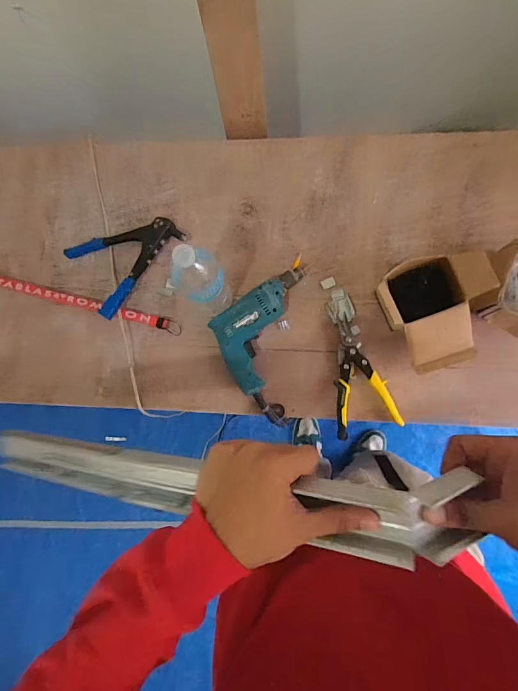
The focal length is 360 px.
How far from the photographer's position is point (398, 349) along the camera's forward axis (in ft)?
2.340

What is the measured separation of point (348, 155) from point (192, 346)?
512 millimetres

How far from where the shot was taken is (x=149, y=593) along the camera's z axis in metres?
0.267

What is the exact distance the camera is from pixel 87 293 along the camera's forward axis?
2.502 ft

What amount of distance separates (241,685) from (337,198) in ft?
2.501

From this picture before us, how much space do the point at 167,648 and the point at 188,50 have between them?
4.204 feet

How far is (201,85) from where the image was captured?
41.80 inches

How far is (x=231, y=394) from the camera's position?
28.45 inches

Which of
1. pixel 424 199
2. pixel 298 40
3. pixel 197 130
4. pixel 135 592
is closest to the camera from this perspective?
pixel 135 592

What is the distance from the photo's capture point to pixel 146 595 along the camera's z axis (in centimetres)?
26.6

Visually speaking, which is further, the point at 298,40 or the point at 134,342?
the point at 298,40

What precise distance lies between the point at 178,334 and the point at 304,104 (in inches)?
33.30

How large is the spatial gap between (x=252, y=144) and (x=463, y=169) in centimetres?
44.1

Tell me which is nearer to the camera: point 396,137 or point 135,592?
point 135,592

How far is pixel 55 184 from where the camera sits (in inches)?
31.70

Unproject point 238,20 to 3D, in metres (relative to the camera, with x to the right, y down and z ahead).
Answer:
(-0.036, -0.568, 0.634)

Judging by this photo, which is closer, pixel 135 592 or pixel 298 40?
pixel 135 592

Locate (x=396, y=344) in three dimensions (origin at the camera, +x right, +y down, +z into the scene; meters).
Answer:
(0.270, -0.002, 0.713)

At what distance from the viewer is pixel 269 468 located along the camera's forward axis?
0.891 feet

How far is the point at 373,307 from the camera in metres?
0.720

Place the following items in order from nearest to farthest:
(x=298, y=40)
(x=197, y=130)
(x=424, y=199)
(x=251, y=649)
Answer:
(x=251, y=649)
(x=424, y=199)
(x=298, y=40)
(x=197, y=130)

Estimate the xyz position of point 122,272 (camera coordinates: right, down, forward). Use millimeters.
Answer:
(-290, -154, 769)

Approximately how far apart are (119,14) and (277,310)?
88.5 centimetres
